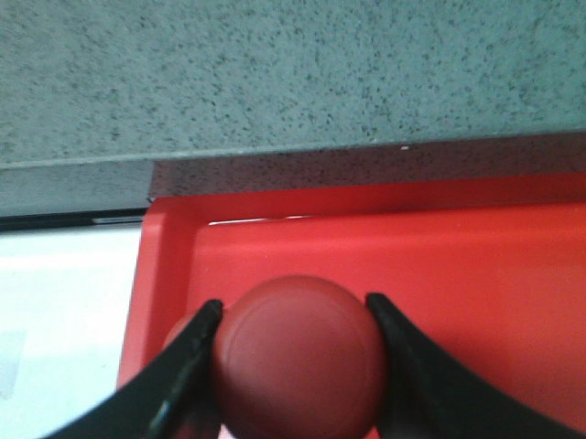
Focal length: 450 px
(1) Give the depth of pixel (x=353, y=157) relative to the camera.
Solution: About 222 mm
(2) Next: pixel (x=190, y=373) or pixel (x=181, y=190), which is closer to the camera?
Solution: Pixel (x=190, y=373)
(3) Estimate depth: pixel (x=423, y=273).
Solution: About 272 mm
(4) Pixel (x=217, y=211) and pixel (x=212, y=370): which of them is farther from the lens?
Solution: Pixel (x=217, y=211)
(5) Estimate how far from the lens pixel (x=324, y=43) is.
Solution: About 247 mm
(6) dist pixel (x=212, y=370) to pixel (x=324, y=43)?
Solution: About 200 mm
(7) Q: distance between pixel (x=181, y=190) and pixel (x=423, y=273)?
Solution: About 150 mm
